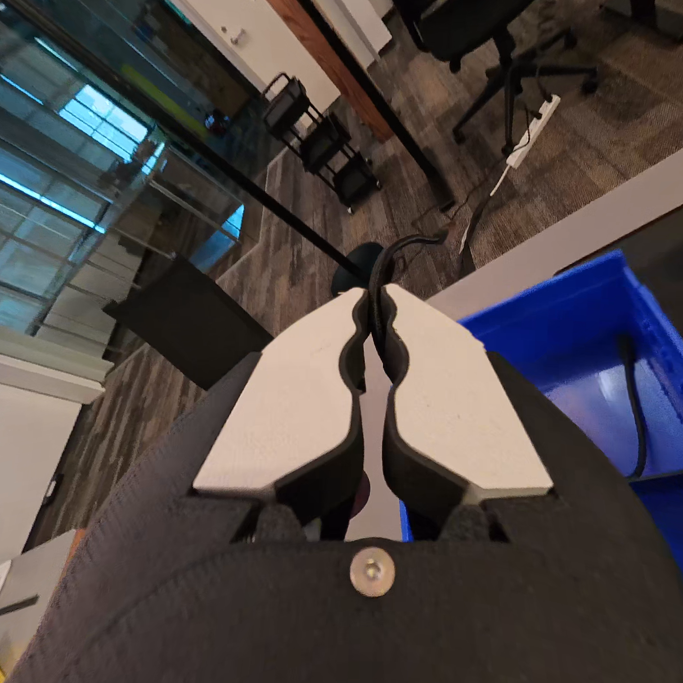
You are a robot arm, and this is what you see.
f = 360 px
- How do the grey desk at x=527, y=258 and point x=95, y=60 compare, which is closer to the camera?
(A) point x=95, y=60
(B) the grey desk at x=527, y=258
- (B)
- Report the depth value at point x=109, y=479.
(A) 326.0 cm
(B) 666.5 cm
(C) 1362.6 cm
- (A)
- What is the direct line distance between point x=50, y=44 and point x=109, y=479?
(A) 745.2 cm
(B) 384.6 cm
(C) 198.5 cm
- (B)
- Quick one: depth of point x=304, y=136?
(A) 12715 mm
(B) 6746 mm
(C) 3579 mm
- (C)
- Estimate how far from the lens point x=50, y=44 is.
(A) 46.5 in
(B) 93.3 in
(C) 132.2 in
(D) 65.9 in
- (C)
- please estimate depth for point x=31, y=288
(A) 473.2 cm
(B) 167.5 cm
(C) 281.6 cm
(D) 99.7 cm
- (A)
